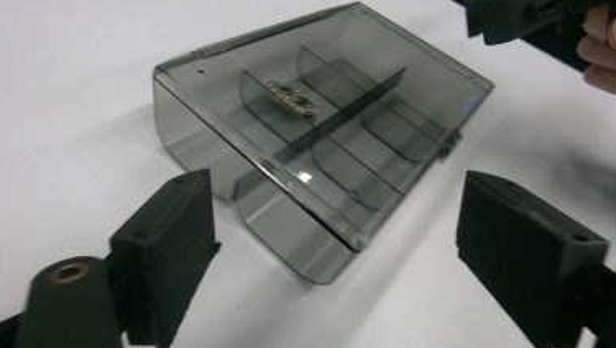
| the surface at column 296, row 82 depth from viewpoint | 27.0cm |
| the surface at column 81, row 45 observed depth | 23.3cm |
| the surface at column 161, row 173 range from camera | 18.8cm |
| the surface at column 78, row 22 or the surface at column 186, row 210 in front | the surface at column 186, row 210 |
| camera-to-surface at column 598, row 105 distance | 40.8cm |
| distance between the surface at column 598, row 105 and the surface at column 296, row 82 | 37.0cm |
